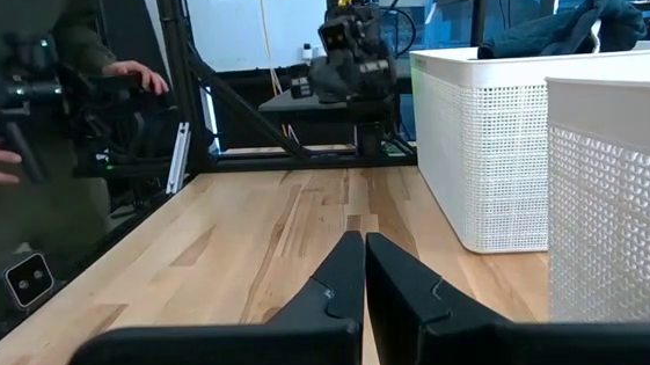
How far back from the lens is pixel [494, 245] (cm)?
It's roughly 42.8 cm from the lens.
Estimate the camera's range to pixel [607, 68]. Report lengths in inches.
It's roughly 14.3 in from the lens.
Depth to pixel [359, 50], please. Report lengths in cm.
About 57.5 cm.
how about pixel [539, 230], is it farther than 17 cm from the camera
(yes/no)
yes
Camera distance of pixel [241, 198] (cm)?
It's 65.3 cm away.
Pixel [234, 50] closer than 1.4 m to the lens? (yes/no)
no
